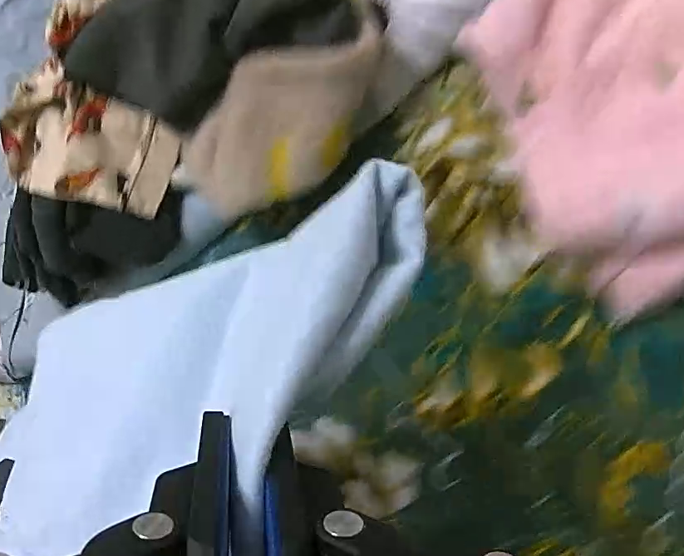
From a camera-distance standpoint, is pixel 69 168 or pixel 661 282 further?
pixel 69 168

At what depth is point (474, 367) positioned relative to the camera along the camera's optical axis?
349 millimetres

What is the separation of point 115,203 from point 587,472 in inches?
18.60

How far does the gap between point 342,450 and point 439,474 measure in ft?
0.288

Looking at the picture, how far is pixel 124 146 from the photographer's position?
464mm

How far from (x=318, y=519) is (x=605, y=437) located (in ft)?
0.873

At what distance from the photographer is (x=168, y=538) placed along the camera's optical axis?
0.075m

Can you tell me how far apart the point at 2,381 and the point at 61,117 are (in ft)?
2.043

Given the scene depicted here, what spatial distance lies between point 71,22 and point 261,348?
0.457 meters

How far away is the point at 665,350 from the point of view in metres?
0.270

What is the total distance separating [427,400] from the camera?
0.365 m

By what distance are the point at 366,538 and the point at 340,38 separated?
0.359 m

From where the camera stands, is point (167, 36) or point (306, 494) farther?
point (167, 36)

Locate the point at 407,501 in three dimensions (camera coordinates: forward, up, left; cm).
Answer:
(35.4, -16.4, -5.4)

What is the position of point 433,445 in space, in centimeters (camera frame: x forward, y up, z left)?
(35.3, -11.9, -7.0)

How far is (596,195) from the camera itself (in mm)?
270

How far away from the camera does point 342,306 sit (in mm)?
116

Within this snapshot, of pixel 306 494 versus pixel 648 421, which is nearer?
pixel 306 494

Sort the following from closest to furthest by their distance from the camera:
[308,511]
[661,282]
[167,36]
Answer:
[308,511]
[661,282]
[167,36]

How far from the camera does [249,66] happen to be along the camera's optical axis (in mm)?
391

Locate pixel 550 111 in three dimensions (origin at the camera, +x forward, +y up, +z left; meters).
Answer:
(0.285, 0.100, -0.132)

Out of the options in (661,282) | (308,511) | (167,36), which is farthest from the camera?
(167,36)

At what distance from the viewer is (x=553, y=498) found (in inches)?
11.51
